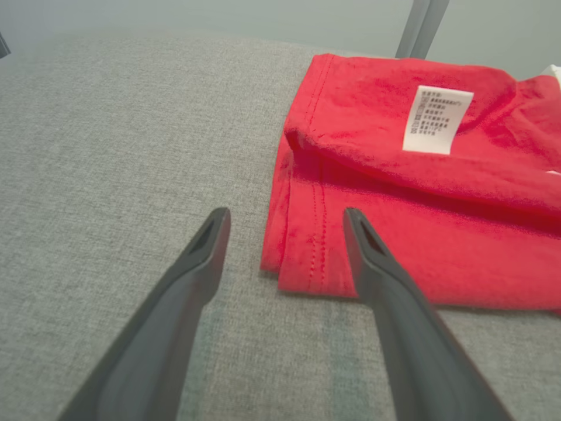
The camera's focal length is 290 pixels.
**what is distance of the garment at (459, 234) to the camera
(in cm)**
13.4 centimetres

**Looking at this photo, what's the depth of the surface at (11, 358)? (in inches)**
4.0 inches

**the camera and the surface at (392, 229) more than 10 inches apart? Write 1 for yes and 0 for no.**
0

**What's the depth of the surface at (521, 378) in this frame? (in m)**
0.107 metres

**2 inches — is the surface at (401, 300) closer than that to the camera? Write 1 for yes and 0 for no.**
0

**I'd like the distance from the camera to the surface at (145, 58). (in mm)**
254 millimetres

